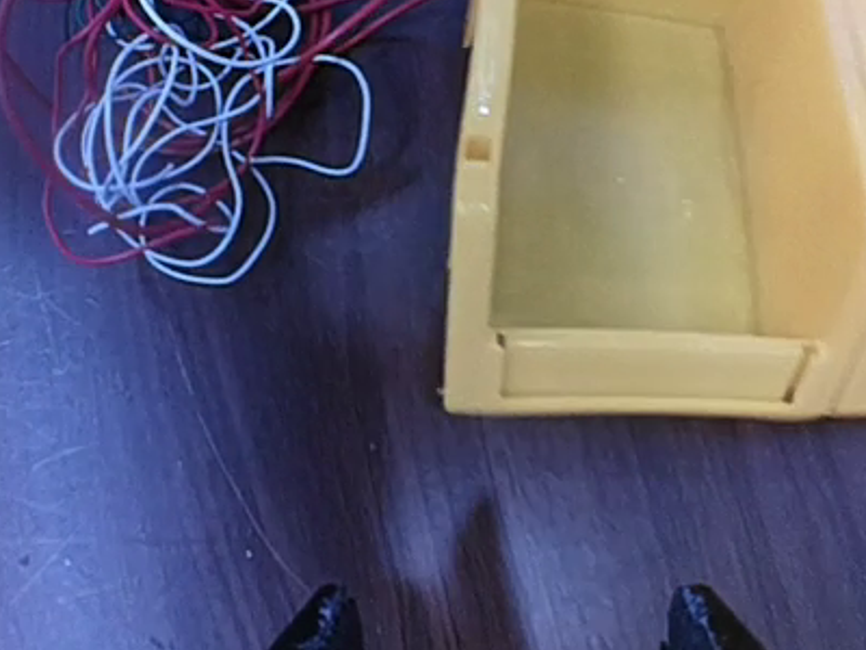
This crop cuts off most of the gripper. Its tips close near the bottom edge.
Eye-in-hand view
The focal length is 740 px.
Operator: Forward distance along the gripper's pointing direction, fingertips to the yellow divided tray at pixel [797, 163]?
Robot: Still 6.3 inches.
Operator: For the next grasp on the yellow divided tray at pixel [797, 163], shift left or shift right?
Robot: Looks like right.
